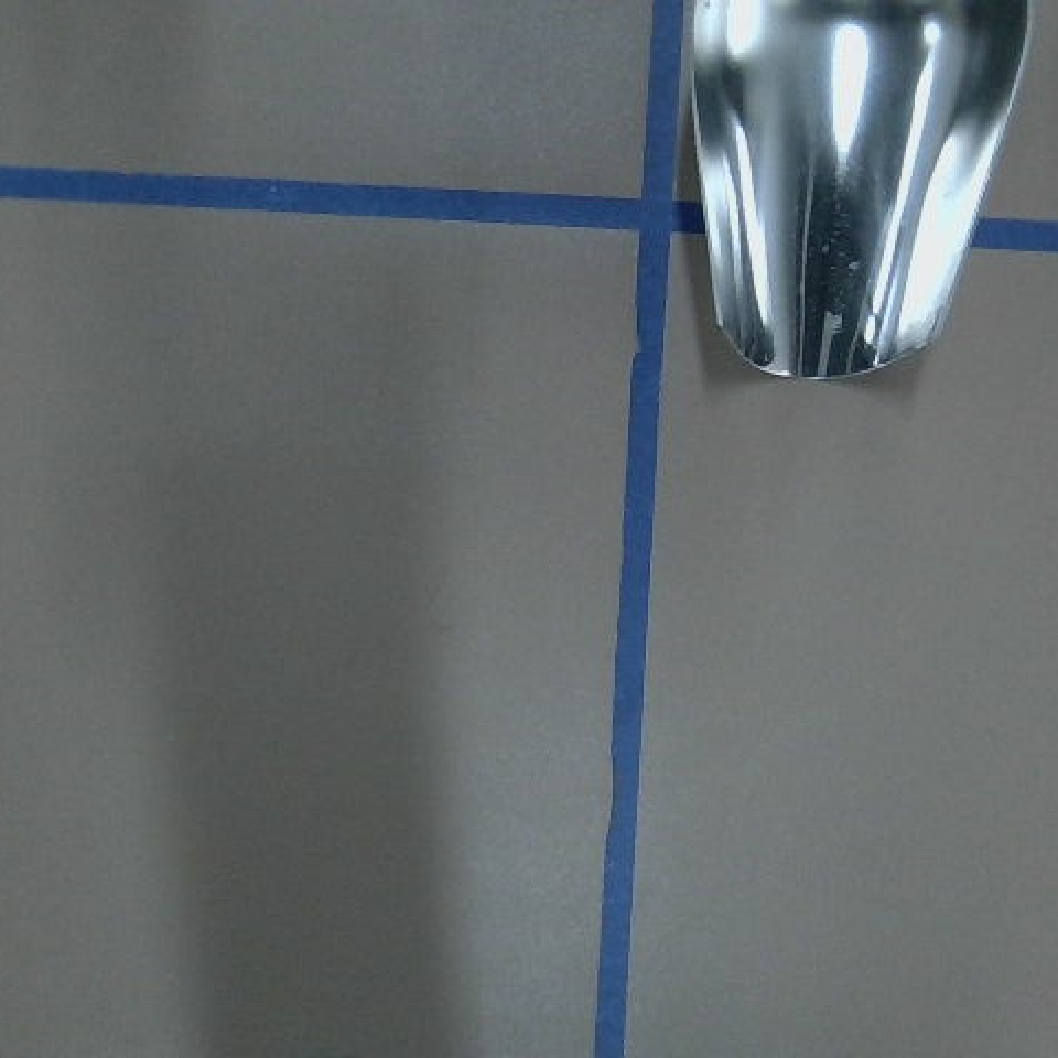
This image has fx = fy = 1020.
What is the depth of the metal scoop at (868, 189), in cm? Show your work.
Actual size ≈ 8.4 cm
Edges: (704, 189), (984, 189)
Size in pixels = 984 − 704 = 280 px
Distance = focal length × actual size ÷ size in pixels = 1020 × 8.4 ÷ 280 = 30.6 cm
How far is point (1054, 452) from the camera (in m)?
0.34
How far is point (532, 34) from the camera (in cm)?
32.4
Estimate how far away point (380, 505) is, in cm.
33.3
